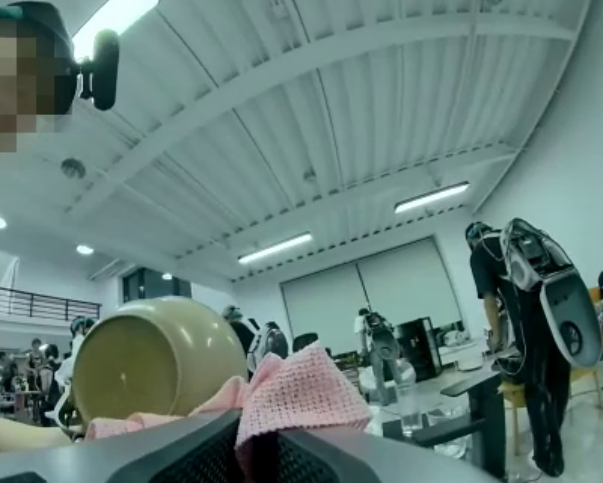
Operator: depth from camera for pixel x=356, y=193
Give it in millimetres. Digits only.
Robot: 3316
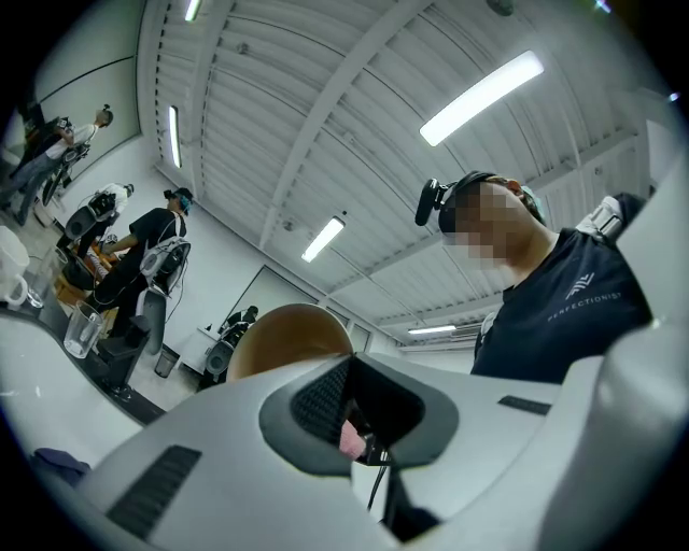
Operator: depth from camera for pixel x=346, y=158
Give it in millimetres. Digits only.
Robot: 1633
